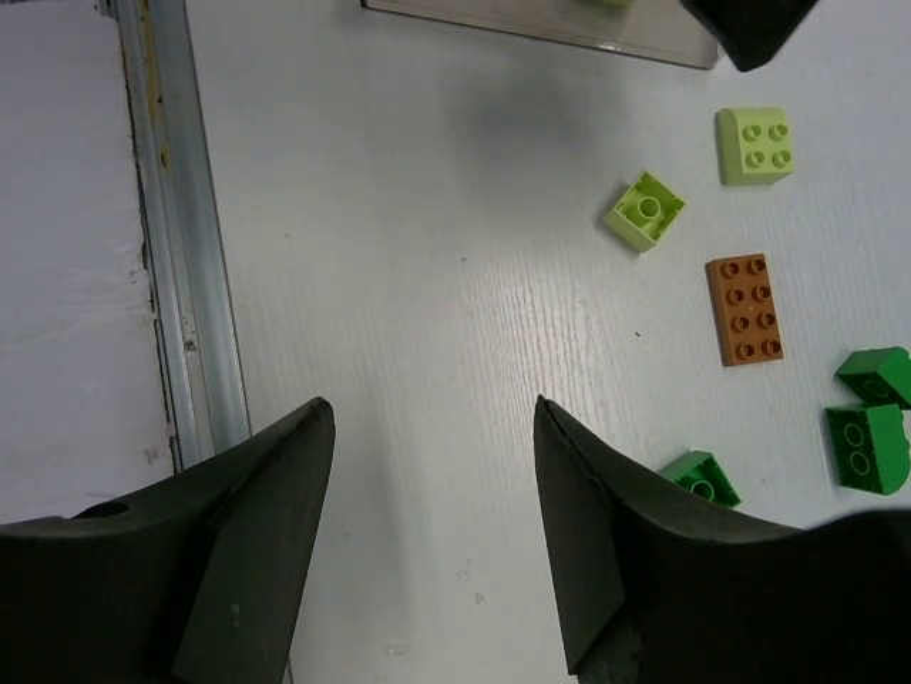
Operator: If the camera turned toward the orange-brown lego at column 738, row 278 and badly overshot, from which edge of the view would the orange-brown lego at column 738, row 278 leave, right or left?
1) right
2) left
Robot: 2) left
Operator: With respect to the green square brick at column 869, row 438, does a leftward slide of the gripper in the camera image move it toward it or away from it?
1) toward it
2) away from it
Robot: 2) away from it
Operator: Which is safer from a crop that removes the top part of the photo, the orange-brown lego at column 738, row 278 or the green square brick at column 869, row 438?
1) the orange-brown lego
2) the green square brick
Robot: 2) the green square brick
